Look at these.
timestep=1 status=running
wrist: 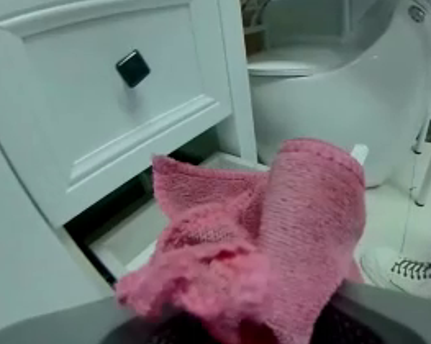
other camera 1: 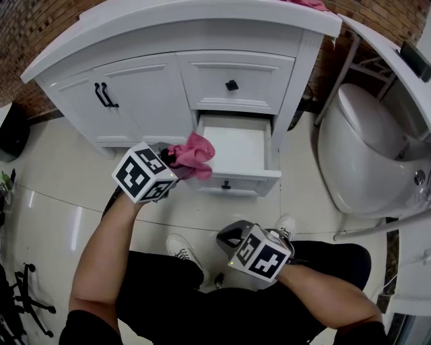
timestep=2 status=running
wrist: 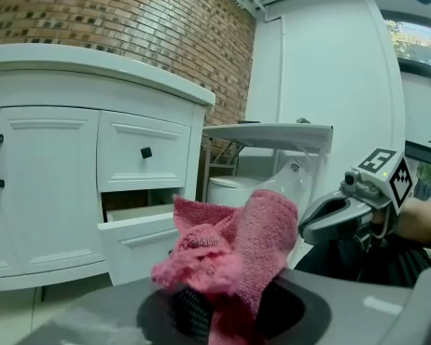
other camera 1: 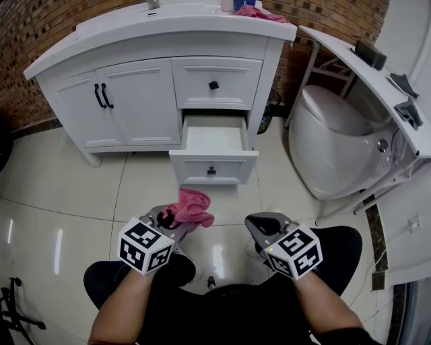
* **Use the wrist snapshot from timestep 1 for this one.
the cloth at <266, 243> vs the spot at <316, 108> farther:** spot at <316, 108>
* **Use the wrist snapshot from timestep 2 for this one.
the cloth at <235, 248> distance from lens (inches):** 2.7
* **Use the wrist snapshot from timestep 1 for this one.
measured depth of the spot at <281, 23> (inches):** 41.2
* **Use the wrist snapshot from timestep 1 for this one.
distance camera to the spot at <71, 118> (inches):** 8.3
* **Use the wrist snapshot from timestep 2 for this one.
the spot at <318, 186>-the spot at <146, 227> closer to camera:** spot at <146, 227>
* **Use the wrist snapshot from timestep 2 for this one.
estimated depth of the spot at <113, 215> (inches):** 14.4
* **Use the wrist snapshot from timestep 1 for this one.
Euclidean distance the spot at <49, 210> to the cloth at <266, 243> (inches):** 8.9
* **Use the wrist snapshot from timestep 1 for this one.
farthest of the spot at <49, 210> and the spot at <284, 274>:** spot at <49, 210>
